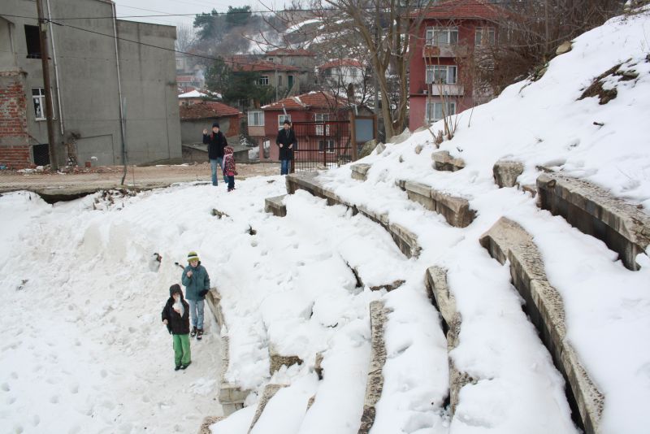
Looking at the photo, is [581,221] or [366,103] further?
[366,103]

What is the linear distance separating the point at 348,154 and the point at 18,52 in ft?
55.2

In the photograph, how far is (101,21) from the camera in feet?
92.1

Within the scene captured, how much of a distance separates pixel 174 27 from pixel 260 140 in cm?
1689

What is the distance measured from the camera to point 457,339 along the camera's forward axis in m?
3.77

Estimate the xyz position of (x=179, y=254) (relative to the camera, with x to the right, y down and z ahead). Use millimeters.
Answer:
(-2749, 716, 10789)

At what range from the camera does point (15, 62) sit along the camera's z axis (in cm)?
2439

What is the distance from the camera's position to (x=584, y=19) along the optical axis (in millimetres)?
10898

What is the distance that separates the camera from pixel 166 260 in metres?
11.0

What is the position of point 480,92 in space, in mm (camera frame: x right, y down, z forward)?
(3461, -2774, 12664)

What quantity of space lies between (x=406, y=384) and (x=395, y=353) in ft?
1.48

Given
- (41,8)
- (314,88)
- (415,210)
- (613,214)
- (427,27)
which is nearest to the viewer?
(613,214)

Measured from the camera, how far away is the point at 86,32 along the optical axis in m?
27.3

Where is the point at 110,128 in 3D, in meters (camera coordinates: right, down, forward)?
(-10.95, -4.55, 29.11)

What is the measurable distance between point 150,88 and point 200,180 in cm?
1724

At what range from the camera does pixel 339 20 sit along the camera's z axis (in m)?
15.5

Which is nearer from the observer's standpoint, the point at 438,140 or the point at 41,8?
the point at 438,140

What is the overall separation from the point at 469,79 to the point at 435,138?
14.9ft

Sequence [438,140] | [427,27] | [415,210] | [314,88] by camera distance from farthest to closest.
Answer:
[314,88] → [427,27] → [438,140] → [415,210]

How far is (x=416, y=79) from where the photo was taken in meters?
33.2

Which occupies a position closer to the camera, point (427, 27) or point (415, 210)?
point (415, 210)

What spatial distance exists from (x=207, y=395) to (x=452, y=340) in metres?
4.06

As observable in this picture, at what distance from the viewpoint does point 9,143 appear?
2359cm
